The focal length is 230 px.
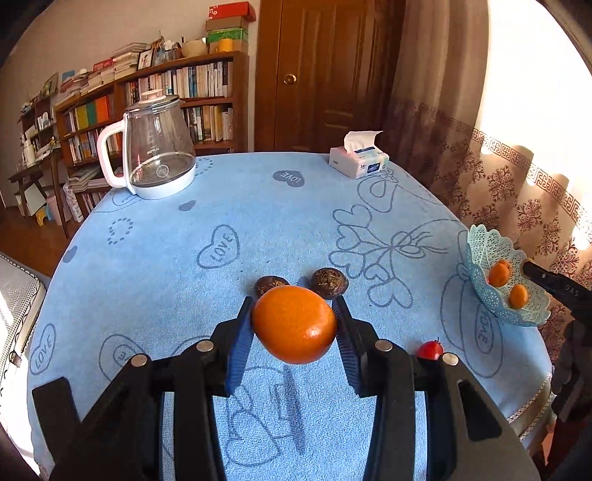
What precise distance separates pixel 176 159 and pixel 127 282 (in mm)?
251

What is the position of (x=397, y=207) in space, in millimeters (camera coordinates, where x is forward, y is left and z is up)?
(414, -199, 65)

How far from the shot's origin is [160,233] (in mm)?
304

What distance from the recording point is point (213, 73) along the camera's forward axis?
920mm

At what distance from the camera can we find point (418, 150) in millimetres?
901

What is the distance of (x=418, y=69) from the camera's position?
70.9 centimetres

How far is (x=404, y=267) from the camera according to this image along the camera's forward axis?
11.66 inches

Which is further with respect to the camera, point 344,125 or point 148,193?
point 344,125

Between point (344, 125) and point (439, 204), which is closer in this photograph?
point (439, 204)

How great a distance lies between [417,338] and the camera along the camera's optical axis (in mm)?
215

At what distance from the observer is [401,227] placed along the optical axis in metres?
0.37

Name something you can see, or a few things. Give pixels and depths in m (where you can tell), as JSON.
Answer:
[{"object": "cherry tomato", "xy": [430, 350], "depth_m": 0.184}, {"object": "tissue box", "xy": [358, 160], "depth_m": 0.463}, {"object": "glass kettle", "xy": [157, 147]}]

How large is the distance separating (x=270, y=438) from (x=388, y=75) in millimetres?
1573

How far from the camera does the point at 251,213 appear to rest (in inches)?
14.10

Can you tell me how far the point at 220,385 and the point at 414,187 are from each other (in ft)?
1.84

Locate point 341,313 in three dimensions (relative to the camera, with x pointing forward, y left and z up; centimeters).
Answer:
(10.3, -2.2, -3.5)

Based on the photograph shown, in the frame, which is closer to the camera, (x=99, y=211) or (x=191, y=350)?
(x=191, y=350)

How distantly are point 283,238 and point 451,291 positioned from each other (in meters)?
0.26
